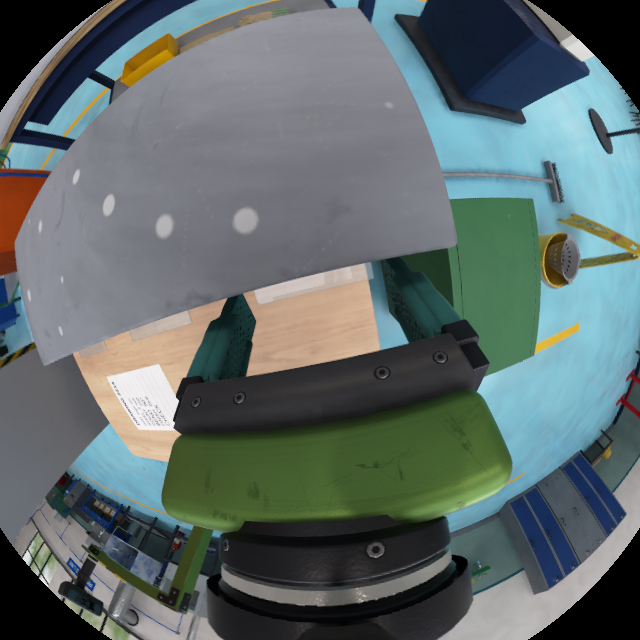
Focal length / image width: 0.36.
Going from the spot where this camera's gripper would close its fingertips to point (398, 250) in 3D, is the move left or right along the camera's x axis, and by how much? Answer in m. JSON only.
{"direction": "right", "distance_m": 0.035}

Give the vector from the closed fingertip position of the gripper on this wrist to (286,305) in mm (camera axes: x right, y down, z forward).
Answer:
(-56, -5, 251)

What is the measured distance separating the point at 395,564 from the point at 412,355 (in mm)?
54

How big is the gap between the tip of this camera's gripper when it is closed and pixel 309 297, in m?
0.247

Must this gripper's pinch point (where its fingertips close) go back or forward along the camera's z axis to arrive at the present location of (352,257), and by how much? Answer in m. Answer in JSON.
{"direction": "back", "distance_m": 0.066}

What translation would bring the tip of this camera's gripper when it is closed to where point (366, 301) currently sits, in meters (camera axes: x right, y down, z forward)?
(0.085, -0.012, 0.245)

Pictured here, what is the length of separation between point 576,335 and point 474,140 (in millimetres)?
1718

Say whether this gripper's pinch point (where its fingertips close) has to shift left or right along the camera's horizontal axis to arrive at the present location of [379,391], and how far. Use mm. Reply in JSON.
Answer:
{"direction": "right", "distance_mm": 19}

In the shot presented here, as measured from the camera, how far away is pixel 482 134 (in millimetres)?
716

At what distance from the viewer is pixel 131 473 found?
5.838 feet

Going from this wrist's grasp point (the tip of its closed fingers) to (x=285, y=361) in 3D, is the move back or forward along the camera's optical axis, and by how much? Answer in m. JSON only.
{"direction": "forward", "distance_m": 0.286}

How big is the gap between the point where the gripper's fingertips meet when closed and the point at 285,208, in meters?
0.075

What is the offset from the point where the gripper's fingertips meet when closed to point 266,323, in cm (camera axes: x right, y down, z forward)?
(-9.5, 2.7, 26.3)

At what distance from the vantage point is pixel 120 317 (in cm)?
9.8

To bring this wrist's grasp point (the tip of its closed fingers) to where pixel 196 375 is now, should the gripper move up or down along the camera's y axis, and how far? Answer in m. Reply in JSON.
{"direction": "down", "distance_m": 0.045}

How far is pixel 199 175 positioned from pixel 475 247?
454 mm

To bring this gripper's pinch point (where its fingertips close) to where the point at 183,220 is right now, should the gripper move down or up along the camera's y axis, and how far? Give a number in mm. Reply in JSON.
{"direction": "up", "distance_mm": 24}

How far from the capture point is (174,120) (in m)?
0.065

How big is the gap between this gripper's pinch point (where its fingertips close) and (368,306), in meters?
0.263

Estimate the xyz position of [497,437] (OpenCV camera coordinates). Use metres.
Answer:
(0.040, 0.027, 0.037)
